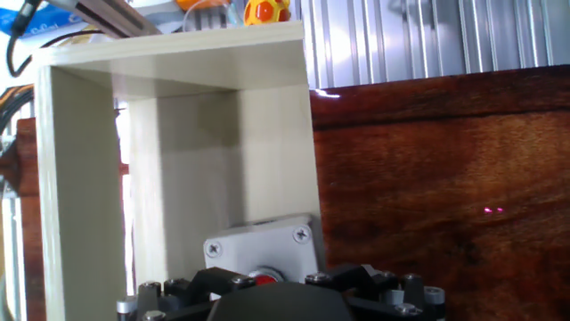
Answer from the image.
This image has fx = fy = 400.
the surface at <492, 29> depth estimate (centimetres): 59.3
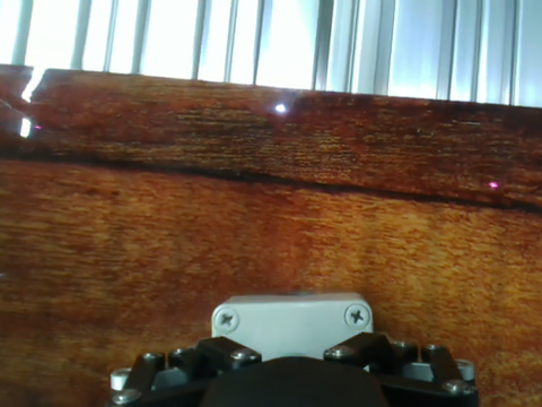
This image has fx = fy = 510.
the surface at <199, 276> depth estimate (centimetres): 31.7
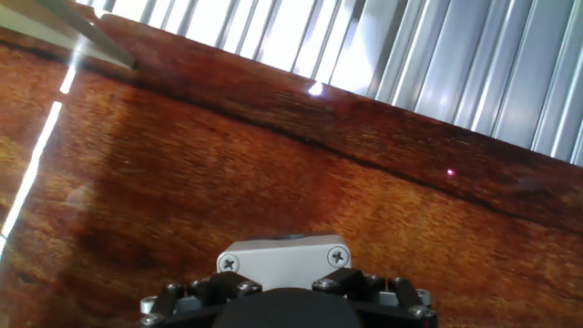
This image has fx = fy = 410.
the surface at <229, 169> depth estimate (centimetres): 39.2
